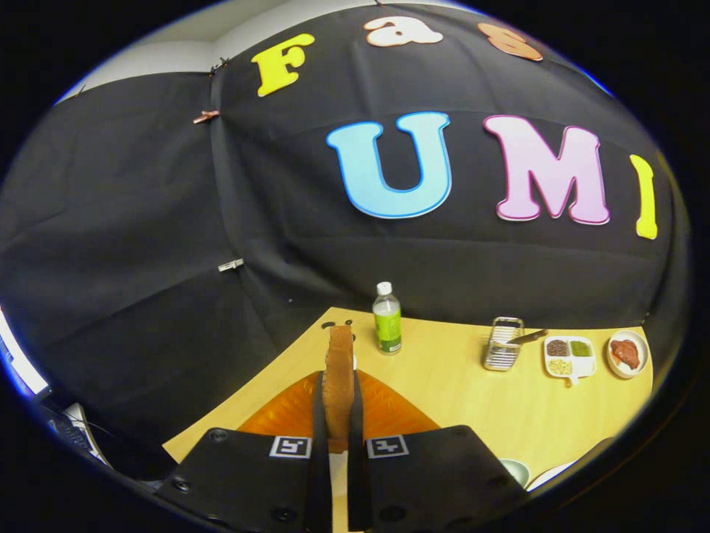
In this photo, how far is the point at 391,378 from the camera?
0.479 metres

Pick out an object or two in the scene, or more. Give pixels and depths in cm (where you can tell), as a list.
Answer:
- green label (388, 323): 53.7 cm
- wooden table (454, 392): 40.5 cm
- wire rack (503, 344)

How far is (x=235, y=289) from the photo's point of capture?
884mm

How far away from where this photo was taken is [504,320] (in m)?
0.469

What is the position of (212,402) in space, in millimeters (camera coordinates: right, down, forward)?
(-568, 624, 702)

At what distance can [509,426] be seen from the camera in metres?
0.278

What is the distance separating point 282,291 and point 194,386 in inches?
23.06

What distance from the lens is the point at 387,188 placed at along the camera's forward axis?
0.606 metres

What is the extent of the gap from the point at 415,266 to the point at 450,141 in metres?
0.398

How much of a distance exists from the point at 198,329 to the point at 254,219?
521 mm

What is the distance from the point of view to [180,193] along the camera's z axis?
67.7 centimetres

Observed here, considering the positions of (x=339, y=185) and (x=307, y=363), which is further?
(x=339, y=185)

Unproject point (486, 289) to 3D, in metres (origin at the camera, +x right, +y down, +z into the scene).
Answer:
(0.364, 0.067, 0.600)

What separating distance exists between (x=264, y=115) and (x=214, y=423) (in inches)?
40.79

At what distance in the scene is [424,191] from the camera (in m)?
0.567

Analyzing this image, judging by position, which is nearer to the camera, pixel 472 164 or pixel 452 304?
pixel 472 164

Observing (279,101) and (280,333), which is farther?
(280,333)

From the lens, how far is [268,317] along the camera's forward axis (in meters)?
0.984
